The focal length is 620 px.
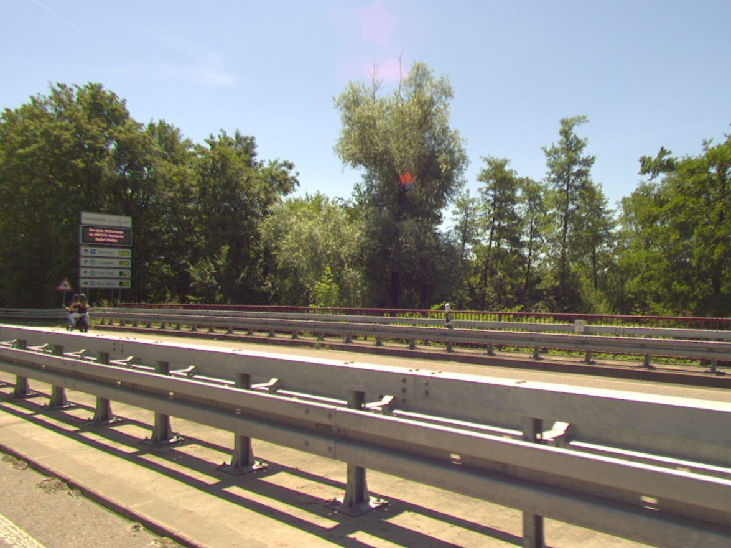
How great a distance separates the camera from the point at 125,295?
41.0m

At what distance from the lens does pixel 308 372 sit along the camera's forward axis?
530 inches

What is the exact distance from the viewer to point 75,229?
1554 inches

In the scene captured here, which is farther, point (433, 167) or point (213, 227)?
point (213, 227)

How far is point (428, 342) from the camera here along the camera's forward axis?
53.7 feet

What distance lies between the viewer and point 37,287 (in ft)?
148

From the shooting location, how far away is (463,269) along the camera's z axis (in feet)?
113

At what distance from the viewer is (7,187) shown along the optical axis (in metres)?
48.9

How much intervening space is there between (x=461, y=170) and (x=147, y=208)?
2151 centimetres

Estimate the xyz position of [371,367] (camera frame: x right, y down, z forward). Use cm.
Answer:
(16, 217, 1481)

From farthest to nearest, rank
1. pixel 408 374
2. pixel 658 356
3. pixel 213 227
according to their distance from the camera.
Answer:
pixel 213 227, pixel 408 374, pixel 658 356

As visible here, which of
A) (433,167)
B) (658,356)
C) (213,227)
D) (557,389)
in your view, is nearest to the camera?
(557,389)

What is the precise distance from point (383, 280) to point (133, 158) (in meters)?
17.7

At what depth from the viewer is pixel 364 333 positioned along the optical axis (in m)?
18.4

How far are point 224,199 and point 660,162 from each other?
23.7m

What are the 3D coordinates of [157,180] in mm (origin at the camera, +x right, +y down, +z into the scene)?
(-14049, -6160, 44011)

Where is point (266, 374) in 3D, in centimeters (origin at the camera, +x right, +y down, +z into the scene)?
(-206, 206, 1329)

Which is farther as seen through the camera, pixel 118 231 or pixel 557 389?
pixel 118 231

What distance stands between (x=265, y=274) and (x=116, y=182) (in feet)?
35.5

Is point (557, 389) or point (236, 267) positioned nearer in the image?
point (557, 389)

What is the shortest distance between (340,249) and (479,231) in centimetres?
1015

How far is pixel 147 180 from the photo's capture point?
1641 inches

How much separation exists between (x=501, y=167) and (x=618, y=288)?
47.0ft
